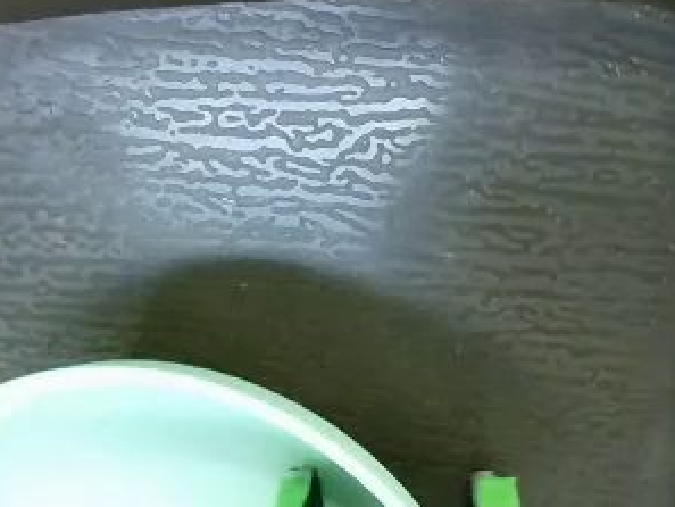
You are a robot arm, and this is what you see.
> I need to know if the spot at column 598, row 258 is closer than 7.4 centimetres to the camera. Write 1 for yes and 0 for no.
0
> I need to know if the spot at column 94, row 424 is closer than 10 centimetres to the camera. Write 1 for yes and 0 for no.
0
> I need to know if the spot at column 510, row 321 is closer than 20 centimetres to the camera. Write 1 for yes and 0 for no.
1
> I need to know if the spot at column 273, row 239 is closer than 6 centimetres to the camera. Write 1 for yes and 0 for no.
0
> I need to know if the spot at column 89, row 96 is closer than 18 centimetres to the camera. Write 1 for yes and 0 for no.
1
